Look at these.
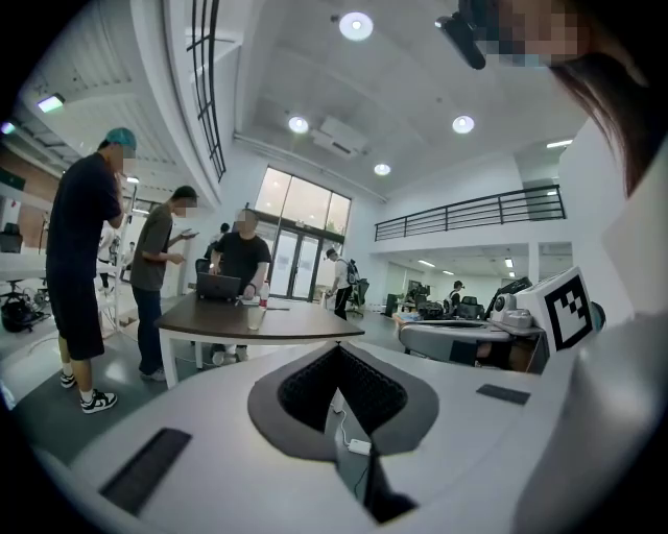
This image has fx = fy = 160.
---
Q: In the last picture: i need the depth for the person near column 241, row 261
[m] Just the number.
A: 1.39
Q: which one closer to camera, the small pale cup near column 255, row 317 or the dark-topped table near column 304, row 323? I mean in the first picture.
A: small pale cup
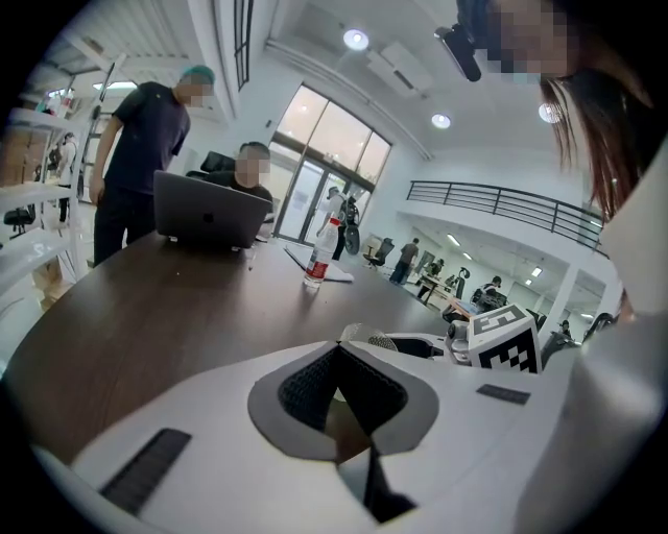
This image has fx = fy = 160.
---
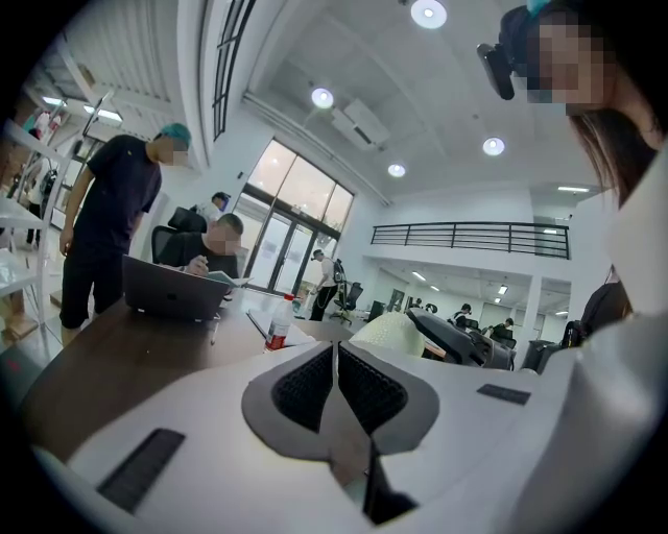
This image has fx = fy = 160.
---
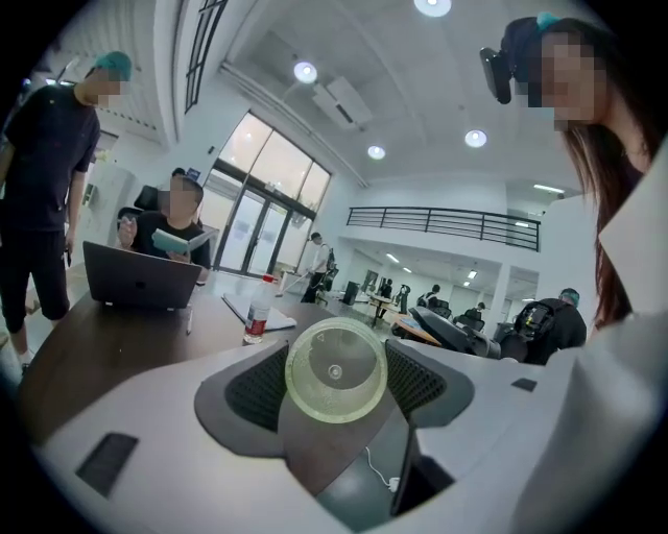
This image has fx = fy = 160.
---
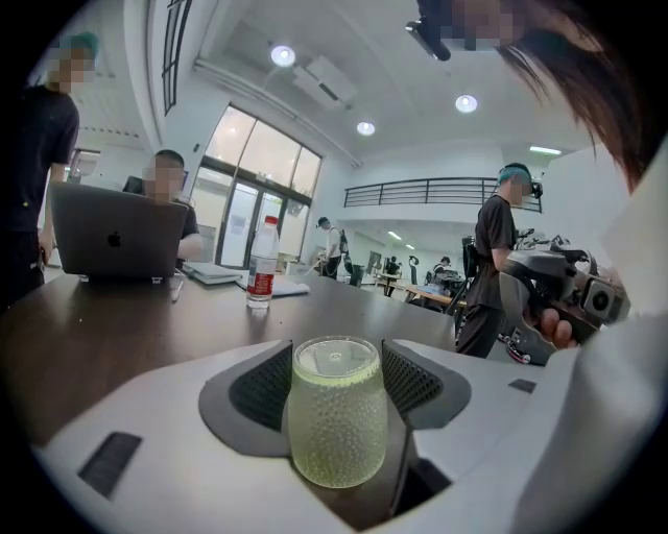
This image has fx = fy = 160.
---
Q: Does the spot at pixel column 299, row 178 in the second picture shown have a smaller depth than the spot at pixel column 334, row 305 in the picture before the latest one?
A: yes
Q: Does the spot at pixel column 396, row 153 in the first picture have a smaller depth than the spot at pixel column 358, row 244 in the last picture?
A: yes
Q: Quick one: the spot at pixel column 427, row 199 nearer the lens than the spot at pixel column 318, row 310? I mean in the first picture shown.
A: no
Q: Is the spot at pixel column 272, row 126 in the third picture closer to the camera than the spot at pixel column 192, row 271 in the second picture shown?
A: no
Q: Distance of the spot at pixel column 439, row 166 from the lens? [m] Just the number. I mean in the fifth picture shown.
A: 3.80
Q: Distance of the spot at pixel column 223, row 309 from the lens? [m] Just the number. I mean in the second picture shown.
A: 0.26
